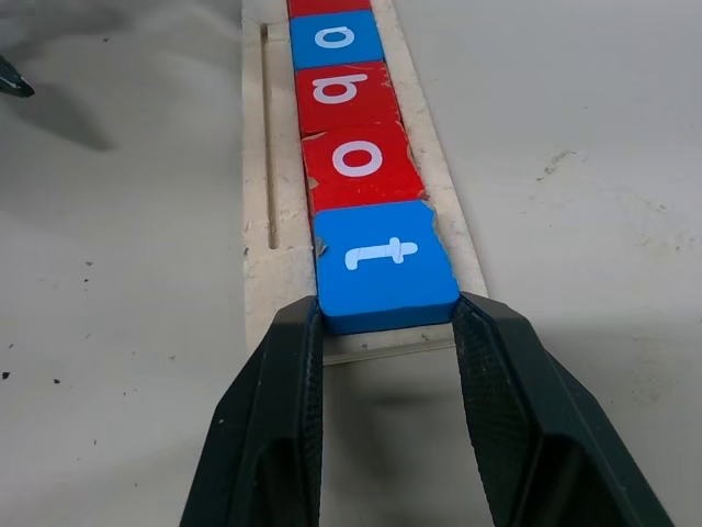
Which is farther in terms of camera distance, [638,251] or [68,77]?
[68,77]

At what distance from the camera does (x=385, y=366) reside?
0.102 meters

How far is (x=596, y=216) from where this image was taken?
12.1cm

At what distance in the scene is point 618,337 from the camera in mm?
104

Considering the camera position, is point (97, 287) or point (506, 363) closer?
point (506, 363)

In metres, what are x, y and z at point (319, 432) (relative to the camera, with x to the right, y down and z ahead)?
(-0.004, 0.030, 0.076)

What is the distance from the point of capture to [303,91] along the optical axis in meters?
0.140

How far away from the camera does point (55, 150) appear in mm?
148

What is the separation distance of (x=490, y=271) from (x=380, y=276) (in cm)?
3.6

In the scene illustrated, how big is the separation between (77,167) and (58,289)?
0.153 feet

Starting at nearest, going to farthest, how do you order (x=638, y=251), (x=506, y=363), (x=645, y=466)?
(x=506, y=363) < (x=645, y=466) < (x=638, y=251)

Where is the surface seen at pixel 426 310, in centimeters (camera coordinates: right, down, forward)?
(1.7, 1.0, 9.1)

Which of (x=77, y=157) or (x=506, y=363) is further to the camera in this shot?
(x=77, y=157)

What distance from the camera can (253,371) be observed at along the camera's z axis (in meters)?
0.069

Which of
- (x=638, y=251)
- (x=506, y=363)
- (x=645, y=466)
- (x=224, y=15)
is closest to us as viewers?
(x=506, y=363)

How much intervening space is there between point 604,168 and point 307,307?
103 millimetres

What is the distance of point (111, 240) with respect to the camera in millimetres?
127

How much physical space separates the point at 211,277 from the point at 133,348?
26 millimetres

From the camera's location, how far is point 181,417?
100mm

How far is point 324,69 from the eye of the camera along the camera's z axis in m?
0.145

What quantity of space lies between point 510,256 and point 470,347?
0.138 feet

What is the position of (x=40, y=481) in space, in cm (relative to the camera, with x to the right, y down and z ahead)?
(-6.7, 4.8, 9.5)
